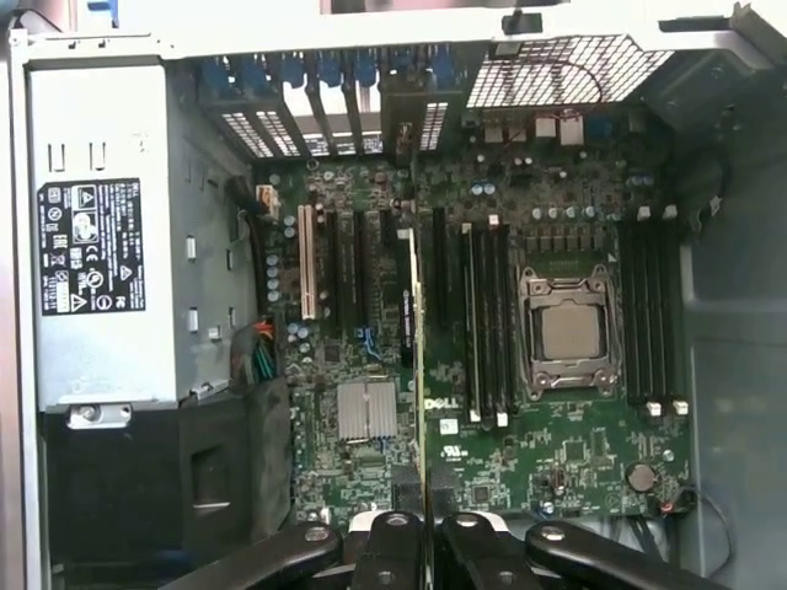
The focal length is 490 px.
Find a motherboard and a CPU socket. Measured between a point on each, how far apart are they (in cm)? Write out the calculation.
Motherboard: pixel (534, 246), depth ≈ 37.3 cm
CPU socket: pixel (567, 314), depth ≈ 37.1 cm
Difference across the image ≈ 5.7 cm
Depth difference = 37.3 − 37.1 = 0.2 cm
Total distance = √(difference across the image² + depth difference²) = √(5.7² + 0.2²) = 5.7 cm
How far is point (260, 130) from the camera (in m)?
0.316
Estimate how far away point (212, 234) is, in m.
0.293
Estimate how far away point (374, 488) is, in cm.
37.6
